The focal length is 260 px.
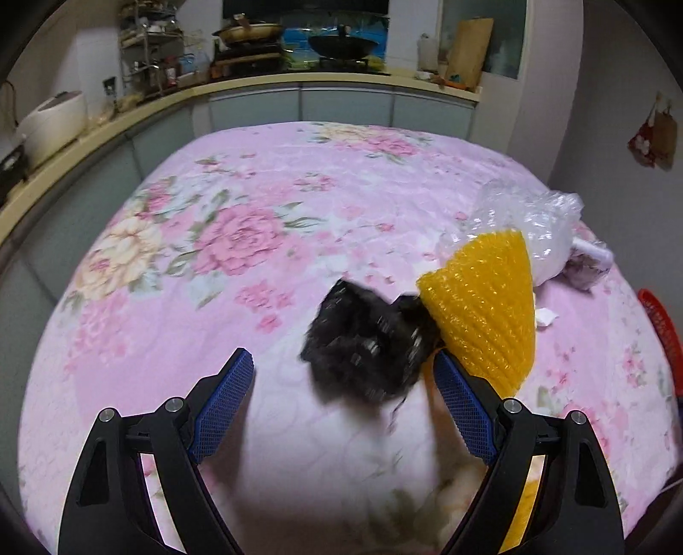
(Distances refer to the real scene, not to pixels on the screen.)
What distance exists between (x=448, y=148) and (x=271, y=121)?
778 millimetres

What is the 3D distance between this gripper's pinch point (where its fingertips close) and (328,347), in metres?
0.03

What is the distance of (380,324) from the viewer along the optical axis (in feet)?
0.32

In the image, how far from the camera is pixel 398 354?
3.77 inches

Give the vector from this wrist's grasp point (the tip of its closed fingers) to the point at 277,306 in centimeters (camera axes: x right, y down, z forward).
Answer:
(-3.8, -2.1, 2.3)

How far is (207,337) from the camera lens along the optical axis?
0.446 ft

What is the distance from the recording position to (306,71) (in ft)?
2.53

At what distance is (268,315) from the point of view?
0.15 m

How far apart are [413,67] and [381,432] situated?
170.0 centimetres

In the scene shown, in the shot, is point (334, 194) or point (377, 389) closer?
point (377, 389)

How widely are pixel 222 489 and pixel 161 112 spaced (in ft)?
3.06

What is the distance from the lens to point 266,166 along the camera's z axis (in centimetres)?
27.5

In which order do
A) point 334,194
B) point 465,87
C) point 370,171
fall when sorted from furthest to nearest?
point 465,87, point 370,171, point 334,194

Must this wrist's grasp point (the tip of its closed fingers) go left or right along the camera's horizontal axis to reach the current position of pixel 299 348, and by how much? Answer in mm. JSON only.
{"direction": "left", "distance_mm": 22}

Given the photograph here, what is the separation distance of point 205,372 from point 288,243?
10.9 centimetres

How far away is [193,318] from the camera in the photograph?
0.471 ft

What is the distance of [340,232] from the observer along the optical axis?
0.668 feet

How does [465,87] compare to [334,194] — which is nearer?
[334,194]

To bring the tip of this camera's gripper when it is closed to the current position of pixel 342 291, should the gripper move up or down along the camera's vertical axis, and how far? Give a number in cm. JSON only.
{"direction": "up", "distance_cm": 3.1}

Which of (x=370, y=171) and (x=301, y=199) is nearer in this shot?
(x=301, y=199)

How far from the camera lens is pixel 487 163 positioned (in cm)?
35.4

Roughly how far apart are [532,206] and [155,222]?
0.32 meters

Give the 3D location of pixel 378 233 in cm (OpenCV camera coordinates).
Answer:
(3.0, -4.0, 20.5)

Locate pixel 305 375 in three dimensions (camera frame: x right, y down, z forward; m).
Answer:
(-0.018, 0.046, 0.126)

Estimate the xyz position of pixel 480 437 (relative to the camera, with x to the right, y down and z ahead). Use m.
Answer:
(0.044, 0.048, 0.064)

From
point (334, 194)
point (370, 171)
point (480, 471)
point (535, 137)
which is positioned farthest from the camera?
point (535, 137)

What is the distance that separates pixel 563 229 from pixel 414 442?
0.549 feet
